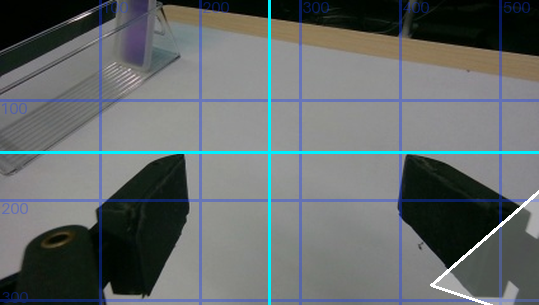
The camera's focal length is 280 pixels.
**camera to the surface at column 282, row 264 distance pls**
around 18.8 cm

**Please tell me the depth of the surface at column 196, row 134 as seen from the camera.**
around 28.5 cm

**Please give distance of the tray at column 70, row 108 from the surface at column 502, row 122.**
around 46.8 cm

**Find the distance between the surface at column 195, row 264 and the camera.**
around 19.4 cm

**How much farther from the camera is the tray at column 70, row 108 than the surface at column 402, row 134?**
around 9.6 cm

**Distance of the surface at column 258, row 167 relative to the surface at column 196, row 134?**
around 8.3 cm

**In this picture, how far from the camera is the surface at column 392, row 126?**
around 25.6 cm

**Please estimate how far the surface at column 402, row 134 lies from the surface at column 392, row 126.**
around 1.2 cm

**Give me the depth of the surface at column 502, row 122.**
around 24.1 cm

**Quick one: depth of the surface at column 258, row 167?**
around 24.6 cm

